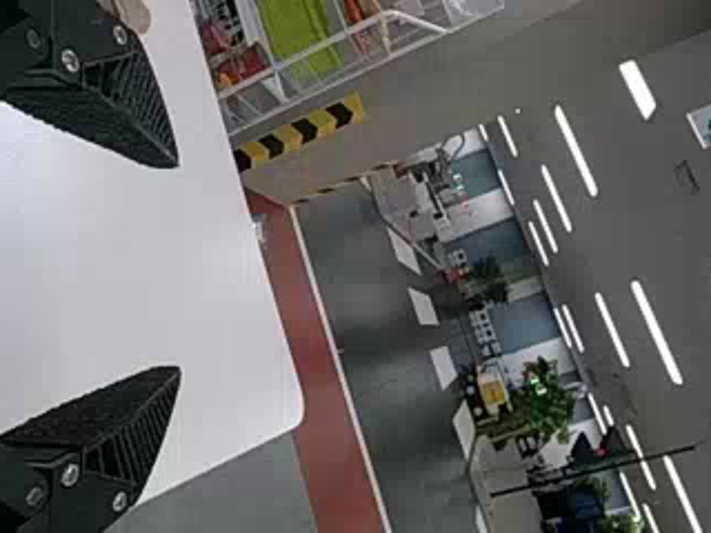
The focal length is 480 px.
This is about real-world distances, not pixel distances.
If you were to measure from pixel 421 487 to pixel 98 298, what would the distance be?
4.01 m

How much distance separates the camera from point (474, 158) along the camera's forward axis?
38.773 ft

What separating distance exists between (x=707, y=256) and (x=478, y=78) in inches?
106.20

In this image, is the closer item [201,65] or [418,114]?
[201,65]

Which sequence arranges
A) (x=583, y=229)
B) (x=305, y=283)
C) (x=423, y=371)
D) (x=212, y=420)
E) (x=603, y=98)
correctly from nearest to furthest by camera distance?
(x=212, y=420) → (x=305, y=283) → (x=603, y=98) → (x=423, y=371) → (x=583, y=229)

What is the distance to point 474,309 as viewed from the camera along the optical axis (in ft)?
39.47

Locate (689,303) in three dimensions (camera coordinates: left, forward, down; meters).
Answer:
(-3.133, 4.452, 0.343)

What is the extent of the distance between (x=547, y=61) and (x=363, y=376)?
2.34m

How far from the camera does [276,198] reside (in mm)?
3020

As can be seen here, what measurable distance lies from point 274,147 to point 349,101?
17.65 inches

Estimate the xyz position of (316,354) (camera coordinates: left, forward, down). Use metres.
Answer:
(0.230, 2.862, 0.519)

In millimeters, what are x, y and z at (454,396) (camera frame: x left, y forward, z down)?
(-1456, 7091, 1913)

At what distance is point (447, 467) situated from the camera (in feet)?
16.71

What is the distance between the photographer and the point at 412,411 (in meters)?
4.52

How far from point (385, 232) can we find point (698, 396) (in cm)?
411.5

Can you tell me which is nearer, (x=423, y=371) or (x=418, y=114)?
(x=418, y=114)

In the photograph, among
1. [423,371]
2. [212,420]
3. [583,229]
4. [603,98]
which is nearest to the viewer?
[212,420]

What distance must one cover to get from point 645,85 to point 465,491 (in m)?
4.44

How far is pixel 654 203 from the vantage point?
439.7cm

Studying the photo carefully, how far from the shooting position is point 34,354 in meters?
0.28

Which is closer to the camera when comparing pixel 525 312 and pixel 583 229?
pixel 583 229

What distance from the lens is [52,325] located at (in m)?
0.30

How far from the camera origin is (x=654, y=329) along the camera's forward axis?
222.63 inches
